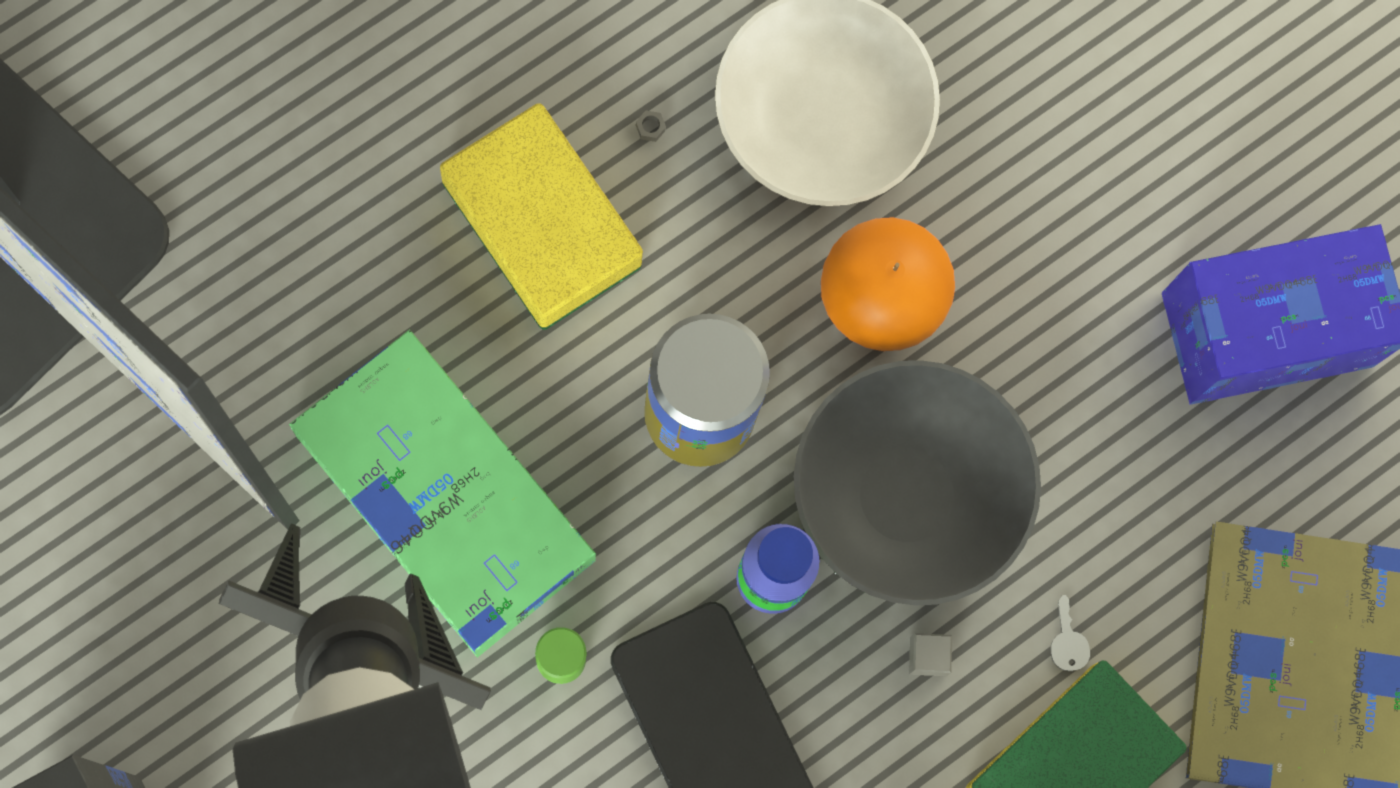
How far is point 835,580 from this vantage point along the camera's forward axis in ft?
4.980

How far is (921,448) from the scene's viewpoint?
5.026 ft

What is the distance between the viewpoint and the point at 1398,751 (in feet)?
4.934

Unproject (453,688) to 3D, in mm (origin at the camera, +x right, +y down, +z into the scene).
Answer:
(-115, 138, 1208)

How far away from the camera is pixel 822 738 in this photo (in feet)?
4.918

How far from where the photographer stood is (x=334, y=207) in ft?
5.082

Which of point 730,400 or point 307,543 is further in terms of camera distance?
point 307,543

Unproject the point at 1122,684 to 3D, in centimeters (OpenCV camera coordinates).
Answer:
(24.3, 16.7, 148.5)

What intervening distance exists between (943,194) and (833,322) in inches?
4.65

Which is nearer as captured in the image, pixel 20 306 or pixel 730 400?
pixel 730 400

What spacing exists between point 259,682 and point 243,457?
13.53 inches

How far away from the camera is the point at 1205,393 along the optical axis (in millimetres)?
1517

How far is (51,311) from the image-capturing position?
151.8 centimetres

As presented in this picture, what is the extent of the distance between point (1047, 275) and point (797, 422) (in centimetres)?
17.8

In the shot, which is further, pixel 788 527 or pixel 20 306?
pixel 20 306

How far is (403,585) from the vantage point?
1.505 meters

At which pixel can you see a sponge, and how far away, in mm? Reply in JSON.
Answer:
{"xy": [541, 216], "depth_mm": 1517}

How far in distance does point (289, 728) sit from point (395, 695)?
4.4 centimetres

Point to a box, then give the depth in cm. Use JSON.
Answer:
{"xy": [1284, 313], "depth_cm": 148.4}
